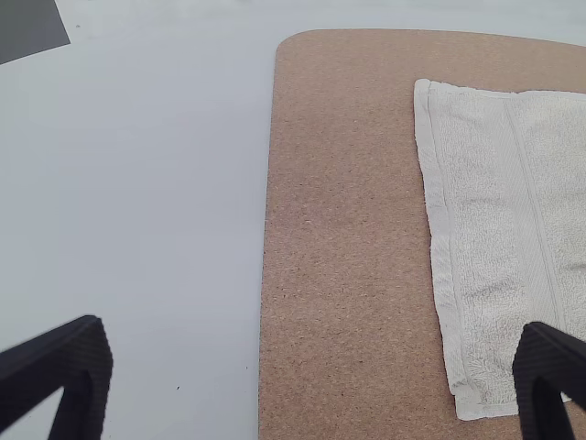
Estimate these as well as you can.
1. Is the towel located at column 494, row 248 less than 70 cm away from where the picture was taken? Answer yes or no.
yes
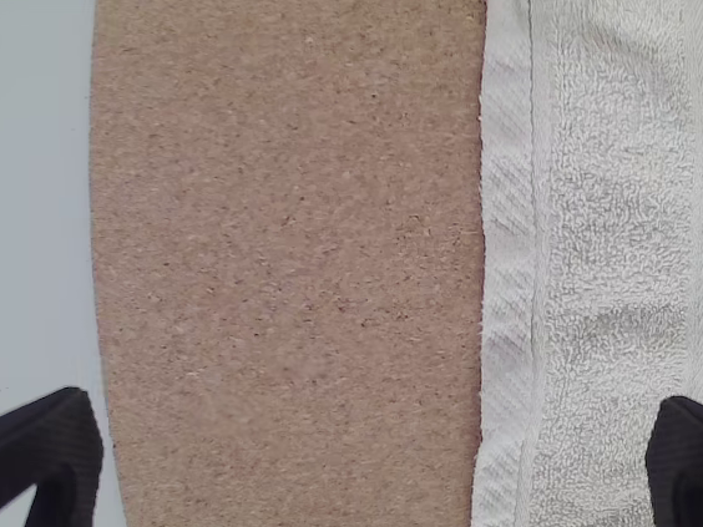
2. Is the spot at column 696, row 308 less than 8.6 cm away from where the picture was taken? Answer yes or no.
no
